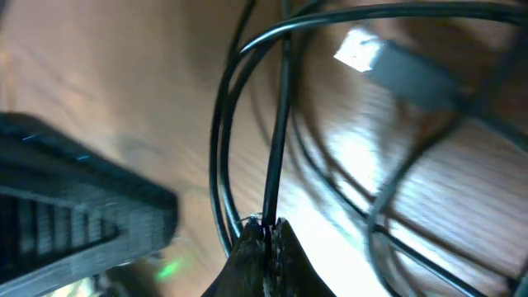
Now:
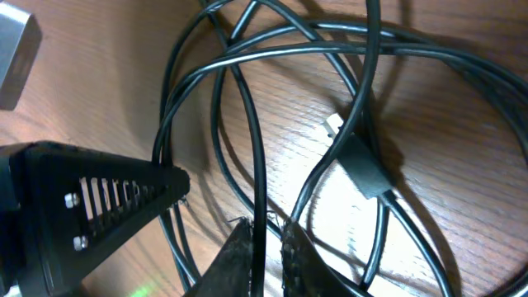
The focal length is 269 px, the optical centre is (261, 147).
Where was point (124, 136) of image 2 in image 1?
[171, 111]
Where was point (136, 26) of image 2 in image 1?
out of view
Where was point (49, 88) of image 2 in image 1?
[99, 61]
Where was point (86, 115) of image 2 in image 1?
[134, 88]
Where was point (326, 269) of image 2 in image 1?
on the gripper
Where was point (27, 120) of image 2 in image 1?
[78, 93]
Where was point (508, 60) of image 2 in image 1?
out of view
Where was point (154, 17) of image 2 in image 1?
out of view
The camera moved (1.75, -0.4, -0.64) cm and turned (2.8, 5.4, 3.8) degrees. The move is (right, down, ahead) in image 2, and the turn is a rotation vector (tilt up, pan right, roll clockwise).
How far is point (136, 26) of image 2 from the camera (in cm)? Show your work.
In image 1: out of view, so can't triangulate
Depth by eye: about 19.4 cm
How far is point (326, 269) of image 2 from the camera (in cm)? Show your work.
In image 1: it moves with the camera, so can't triangulate
Depth by eye: about 6.4 cm
